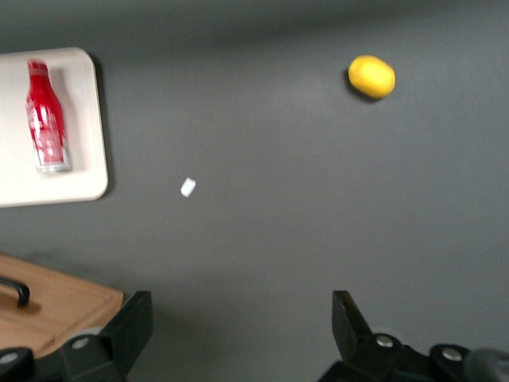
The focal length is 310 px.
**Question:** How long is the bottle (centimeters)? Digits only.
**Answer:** 19.5

